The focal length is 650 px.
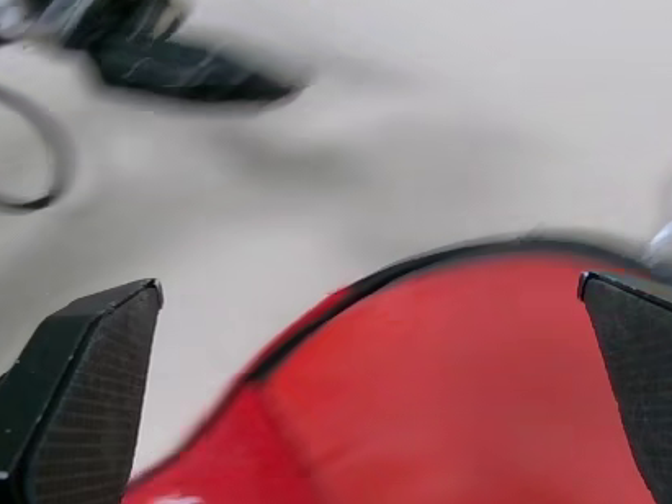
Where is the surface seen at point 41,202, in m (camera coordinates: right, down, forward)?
(-0.169, -0.029, 0.361)

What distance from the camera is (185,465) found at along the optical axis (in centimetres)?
22.1

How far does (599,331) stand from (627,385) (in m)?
0.011

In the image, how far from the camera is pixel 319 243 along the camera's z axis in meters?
0.294

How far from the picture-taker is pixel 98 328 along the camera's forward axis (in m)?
0.076

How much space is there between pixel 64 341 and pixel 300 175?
26.5 centimetres

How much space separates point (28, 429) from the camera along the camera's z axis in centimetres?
6.1

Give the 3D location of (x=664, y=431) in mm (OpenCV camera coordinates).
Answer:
(41, 23, 83)

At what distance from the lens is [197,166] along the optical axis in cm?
35.7

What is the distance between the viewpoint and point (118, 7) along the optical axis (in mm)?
219

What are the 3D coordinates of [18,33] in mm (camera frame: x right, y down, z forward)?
(-108, -74, 211)

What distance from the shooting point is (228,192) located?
1.104 ft

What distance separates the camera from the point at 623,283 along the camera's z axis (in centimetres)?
9.5

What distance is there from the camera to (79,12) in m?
0.210
